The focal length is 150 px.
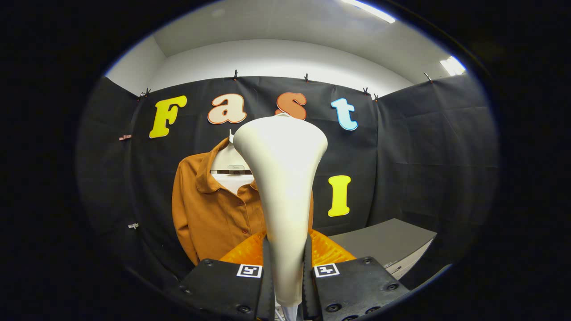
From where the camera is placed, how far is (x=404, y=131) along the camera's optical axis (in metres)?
0.762

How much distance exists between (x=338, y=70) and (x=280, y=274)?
1.447 m

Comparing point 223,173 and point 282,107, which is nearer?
point 223,173

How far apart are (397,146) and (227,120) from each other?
1.128 meters

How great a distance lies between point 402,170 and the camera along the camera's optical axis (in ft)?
2.571

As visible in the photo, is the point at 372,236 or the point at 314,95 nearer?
the point at 372,236

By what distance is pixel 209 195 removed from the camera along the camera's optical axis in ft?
1.157

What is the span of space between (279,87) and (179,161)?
2.643 feet

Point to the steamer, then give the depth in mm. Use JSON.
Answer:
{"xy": [281, 178], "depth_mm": 107}

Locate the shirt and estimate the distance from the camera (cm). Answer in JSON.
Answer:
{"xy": [210, 209], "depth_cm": 35.0}

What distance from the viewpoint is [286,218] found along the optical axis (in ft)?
0.337

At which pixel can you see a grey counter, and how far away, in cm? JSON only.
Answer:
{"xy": [388, 243], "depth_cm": 38.0}

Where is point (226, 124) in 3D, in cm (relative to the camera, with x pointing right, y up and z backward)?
(-35.2, 27.4, -73.9)

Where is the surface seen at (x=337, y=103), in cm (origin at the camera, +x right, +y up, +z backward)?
(33.3, 49.4, -87.6)

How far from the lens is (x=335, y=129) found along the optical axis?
0.874 meters

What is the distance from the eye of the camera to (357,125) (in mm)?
906

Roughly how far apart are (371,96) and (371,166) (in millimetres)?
714

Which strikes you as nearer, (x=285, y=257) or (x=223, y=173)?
(x=285, y=257)

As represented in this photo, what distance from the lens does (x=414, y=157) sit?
0.703m

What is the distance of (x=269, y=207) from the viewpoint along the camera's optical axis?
10.7 cm
